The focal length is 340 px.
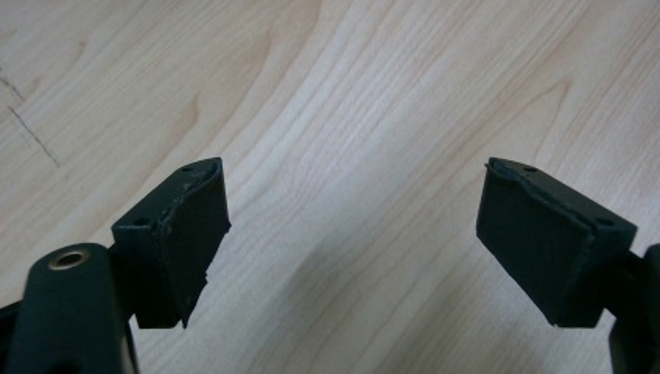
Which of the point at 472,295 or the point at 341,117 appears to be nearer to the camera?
the point at 472,295

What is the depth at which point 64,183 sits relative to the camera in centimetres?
16.6

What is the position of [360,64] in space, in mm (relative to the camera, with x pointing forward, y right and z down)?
(166, 15, -60)

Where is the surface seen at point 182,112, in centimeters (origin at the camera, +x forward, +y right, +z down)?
(17.2, -7.5, -3.8)

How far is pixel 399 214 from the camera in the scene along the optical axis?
0.14 metres

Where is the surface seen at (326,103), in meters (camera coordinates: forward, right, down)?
(0.161, -0.002, -0.040)

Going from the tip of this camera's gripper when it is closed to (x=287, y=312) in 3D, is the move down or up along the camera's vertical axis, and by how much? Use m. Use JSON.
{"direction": "down", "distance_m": 0.045}

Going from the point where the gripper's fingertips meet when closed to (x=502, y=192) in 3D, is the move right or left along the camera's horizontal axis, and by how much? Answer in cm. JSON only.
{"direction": "right", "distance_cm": 3.7}

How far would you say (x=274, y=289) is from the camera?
5.15 inches

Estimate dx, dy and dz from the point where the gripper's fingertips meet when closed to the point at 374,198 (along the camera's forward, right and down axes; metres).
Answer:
(0.027, 0.008, 0.003)

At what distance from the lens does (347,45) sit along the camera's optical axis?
172mm

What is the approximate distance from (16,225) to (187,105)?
0.323 ft

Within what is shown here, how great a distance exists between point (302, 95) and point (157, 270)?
0.377 ft

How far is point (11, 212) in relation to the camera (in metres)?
0.16

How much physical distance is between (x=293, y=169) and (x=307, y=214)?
0.88 inches

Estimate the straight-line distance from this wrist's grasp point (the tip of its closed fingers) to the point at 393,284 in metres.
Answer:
0.04

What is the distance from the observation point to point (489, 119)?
145mm

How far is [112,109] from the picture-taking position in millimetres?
181

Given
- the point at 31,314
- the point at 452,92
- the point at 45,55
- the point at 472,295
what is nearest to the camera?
the point at 31,314

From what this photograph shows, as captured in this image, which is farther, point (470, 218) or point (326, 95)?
point (326, 95)

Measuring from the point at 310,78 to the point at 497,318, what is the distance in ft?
0.43

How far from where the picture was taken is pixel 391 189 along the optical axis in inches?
5.49

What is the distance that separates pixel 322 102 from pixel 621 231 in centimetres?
12.3

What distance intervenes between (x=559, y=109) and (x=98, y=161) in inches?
8.47

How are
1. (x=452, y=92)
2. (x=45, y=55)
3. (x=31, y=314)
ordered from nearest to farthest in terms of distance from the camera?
(x=31, y=314) → (x=452, y=92) → (x=45, y=55)

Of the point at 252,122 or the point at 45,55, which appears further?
the point at 45,55

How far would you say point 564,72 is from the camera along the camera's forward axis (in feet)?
0.48
